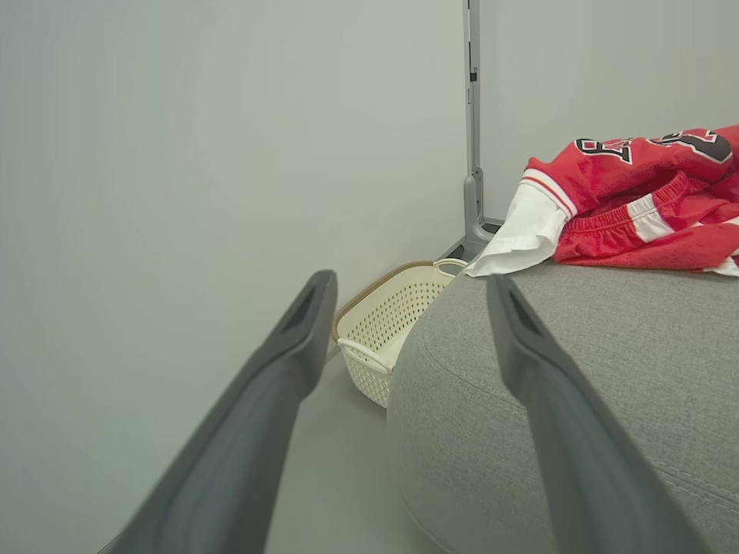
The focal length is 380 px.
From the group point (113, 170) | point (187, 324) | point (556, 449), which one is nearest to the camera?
point (556, 449)

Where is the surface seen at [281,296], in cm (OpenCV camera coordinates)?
(-13.6, 3.1, 60.4)

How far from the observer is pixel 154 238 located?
453 millimetres

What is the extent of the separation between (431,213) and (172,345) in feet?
1.992

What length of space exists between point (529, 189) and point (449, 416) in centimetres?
23.2

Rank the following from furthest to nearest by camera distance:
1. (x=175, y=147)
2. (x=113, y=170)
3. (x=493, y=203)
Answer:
1. (x=493, y=203)
2. (x=175, y=147)
3. (x=113, y=170)

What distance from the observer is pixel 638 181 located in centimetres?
34.4

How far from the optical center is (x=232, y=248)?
1.729ft

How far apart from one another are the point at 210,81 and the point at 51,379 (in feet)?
1.225

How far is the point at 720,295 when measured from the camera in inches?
10.86

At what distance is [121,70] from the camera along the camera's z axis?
387 millimetres

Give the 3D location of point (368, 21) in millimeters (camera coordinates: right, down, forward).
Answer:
(-2, -425, 606)

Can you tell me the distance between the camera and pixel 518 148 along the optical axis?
3.193 ft

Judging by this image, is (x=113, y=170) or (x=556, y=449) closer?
(x=556, y=449)

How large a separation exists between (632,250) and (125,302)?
54.1 cm

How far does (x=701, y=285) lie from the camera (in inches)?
11.36

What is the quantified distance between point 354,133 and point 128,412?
519mm

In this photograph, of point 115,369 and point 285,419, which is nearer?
point 285,419

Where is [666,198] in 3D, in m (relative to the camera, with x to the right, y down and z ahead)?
(0.272, -0.072, 0.317)

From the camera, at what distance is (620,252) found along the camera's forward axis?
1.111 feet

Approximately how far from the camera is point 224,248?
51.9 centimetres

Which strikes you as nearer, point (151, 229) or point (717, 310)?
point (717, 310)

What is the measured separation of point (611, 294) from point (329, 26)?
1.757ft
